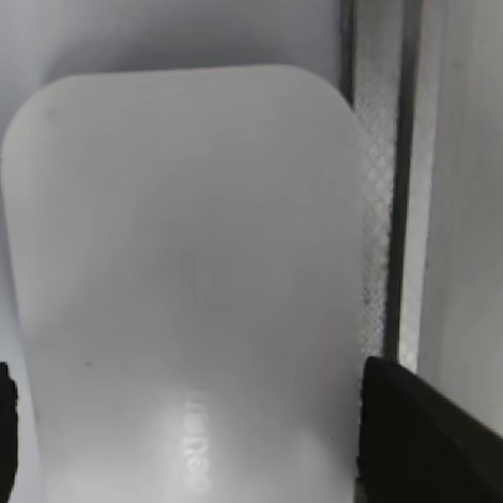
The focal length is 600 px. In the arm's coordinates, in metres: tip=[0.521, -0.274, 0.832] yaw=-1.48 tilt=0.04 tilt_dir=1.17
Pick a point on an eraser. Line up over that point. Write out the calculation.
Eraser: pixel (189, 297)
Going straight down, the gripper lands at: (186, 401)
Gap right in the picture: about 0.000 m
Gap up in the picture: about 0.023 m
Picture right, in the arm's axes = (cos(yaw), sin(yaw)) = (cos(-1.48), sin(-1.48)) = (0.091, -0.996)
Picture up, in the arm's axes = (-sin(yaw), cos(yaw)) = (0.996, 0.091)
Move = gap right * picture right + gap up * picture up = 0.000 * (0.091, -0.996) + 0.023 * (0.996, 0.091) = (0.023, 0.002) m
New position = tip + move = (0.521, -0.274) + (0.023, 0.002) = (0.544, -0.272) m
Length of the move = sqrt(0.023^2 + 0.002^2) = 0.023 m
Already lined up (within 0.02 m)? 0.023 >= 0.02, so no
